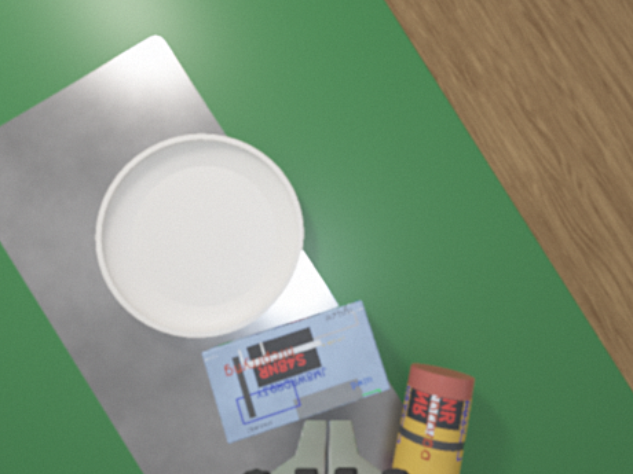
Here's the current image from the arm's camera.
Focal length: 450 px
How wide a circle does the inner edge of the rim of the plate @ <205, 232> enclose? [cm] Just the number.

15.8

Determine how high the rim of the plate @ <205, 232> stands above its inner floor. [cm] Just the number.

1.2

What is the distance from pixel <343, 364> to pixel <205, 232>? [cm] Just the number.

15.9

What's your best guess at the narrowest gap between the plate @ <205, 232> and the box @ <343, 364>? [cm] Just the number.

0.7

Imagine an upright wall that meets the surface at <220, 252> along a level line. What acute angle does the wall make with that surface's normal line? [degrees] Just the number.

0

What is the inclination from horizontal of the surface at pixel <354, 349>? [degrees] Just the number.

0

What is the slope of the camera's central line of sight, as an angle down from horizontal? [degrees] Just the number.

83

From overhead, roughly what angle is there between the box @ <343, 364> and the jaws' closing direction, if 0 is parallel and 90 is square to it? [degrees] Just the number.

18

